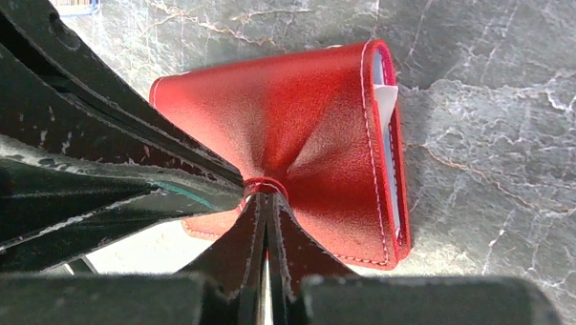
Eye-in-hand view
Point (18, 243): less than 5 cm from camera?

no

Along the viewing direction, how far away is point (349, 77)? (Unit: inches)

~4.9 in

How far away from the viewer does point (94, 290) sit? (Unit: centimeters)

~3.3 cm

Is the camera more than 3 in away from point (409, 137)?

yes

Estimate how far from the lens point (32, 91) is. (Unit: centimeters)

~7.4 cm

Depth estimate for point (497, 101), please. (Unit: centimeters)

~11.9 cm

